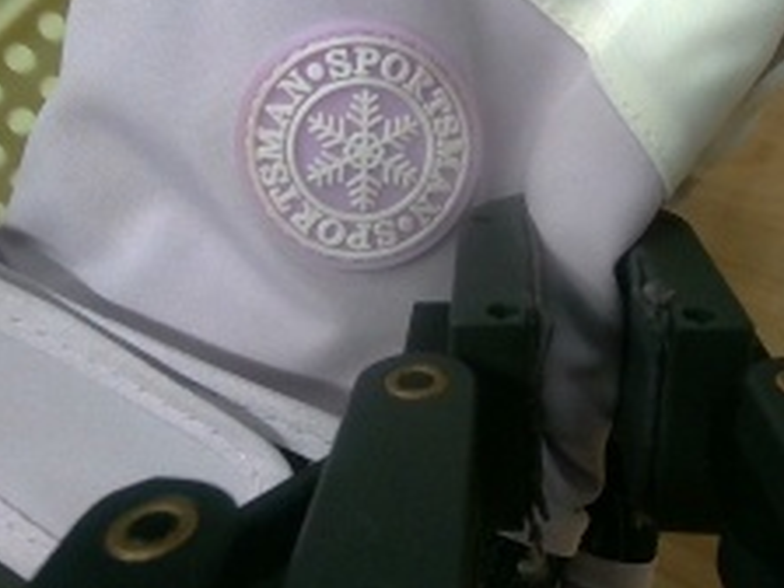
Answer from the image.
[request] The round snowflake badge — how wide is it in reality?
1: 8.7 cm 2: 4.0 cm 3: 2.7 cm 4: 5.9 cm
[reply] 3
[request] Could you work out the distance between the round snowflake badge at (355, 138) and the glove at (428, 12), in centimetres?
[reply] 1.7 cm
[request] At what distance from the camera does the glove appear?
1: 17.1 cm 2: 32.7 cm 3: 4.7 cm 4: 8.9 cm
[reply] 4
